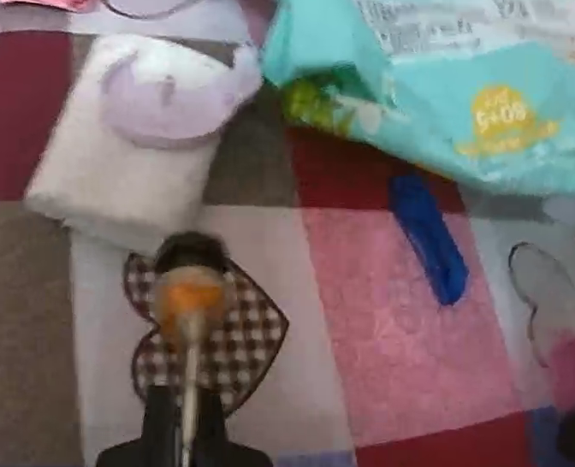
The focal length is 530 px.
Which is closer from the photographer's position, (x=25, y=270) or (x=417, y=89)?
(x=25, y=270)

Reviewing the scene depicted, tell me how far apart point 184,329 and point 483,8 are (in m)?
0.199

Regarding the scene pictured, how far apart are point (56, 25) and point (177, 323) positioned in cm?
15.0

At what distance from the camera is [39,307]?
14.2 cm

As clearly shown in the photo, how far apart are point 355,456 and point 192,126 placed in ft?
0.399

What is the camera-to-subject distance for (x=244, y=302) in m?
0.167

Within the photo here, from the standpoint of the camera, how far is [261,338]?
0.163 metres

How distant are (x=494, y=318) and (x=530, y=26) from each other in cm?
13.1

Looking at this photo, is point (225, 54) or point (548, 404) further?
point (225, 54)

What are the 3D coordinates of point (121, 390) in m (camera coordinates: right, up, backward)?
(-0.046, -0.045, -0.140)

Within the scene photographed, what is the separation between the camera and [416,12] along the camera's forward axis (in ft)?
0.715

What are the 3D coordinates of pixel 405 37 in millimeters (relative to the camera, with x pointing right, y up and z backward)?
(52, 82, -208)

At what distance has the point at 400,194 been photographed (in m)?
0.214

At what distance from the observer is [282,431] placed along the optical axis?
5.94 inches

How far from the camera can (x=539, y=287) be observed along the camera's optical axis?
22.2 centimetres

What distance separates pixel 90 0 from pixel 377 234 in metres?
0.161

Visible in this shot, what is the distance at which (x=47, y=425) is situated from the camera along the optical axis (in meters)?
0.127

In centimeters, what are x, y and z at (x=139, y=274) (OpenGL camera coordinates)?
(-4.6, -1.3, -15.9)

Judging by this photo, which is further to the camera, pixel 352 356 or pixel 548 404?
pixel 548 404

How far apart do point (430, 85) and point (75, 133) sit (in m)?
0.134

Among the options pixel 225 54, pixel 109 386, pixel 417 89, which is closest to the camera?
pixel 109 386

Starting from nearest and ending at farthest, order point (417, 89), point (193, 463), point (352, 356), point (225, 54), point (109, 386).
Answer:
point (193, 463) < point (109, 386) < point (352, 356) < point (417, 89) < point (225, 54)

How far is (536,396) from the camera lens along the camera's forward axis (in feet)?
0.635
